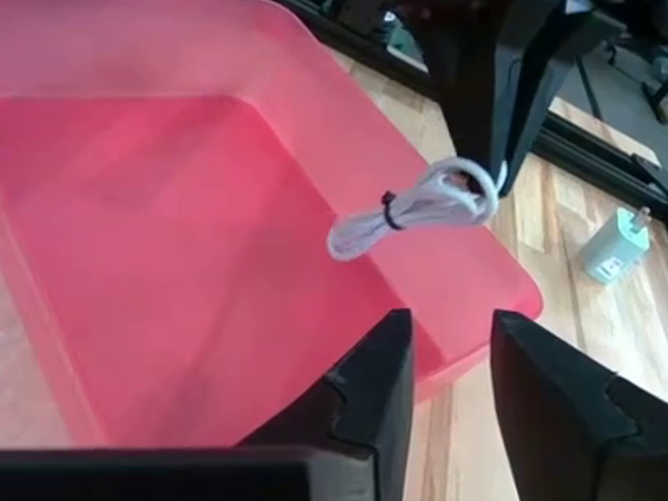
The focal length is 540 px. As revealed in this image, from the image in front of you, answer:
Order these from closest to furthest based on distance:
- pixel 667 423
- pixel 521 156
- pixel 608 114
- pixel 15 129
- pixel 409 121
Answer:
pixel 667 423, pixel 521 156, pixel 15 129, pixel 409 121, pixel 608 114

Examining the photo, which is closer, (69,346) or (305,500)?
(305,500)

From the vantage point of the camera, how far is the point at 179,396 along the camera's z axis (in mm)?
222

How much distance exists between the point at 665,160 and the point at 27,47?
136.03 inches

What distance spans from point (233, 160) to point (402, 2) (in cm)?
16.3

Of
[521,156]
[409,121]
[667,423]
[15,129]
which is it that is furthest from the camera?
[409,121]

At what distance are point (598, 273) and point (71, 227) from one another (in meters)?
0.345

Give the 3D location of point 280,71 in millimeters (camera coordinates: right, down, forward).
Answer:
(-33, -113, 353)

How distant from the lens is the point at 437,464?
0.240 metres

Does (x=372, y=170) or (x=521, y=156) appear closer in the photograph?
(x=521, y=156)

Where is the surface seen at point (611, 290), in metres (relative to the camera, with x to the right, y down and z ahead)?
(0.212, 0.031, 0.394)

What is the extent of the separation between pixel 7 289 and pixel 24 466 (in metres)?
0.220

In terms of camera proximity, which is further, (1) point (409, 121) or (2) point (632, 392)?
(1) point (409, 121)

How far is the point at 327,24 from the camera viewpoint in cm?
47.4

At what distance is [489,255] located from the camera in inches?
10.15

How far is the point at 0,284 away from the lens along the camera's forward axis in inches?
9.07

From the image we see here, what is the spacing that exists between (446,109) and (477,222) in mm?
45

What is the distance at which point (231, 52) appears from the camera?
13.87 inches

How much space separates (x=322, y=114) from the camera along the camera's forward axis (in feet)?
1.083

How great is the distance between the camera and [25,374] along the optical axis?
21.0 centimetres

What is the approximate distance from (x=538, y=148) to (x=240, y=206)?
0.319 metres

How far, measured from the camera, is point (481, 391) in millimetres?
279

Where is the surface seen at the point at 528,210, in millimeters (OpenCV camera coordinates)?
(158, -33, 427)
